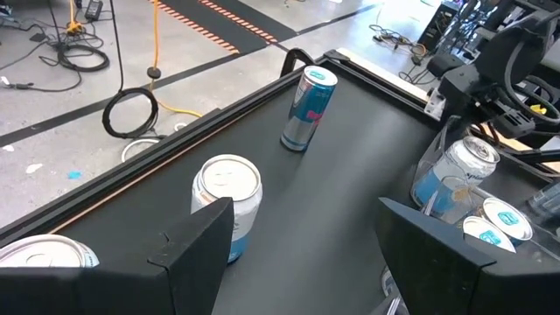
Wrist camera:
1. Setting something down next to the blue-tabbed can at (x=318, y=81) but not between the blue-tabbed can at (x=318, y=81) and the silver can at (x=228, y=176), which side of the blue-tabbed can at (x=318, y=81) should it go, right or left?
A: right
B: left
A
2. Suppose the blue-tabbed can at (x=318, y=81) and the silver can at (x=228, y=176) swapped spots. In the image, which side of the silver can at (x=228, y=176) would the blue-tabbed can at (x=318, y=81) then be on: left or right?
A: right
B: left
B
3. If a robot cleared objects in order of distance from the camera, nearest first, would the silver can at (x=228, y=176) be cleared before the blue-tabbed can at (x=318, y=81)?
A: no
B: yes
B
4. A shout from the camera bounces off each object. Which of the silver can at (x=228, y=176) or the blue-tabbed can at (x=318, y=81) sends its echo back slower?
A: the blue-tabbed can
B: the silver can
A
